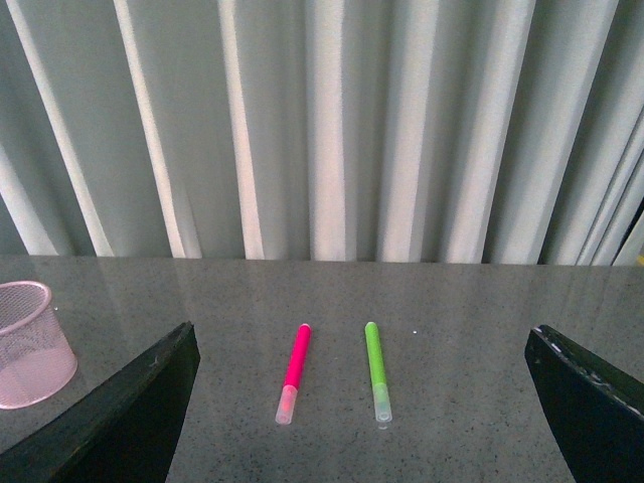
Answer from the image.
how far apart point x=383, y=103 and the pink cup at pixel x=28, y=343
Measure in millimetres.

511 mm

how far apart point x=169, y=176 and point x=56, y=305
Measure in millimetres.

241 mm

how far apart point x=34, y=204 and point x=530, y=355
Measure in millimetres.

746 mm

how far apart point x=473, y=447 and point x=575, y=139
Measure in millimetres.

456 mm

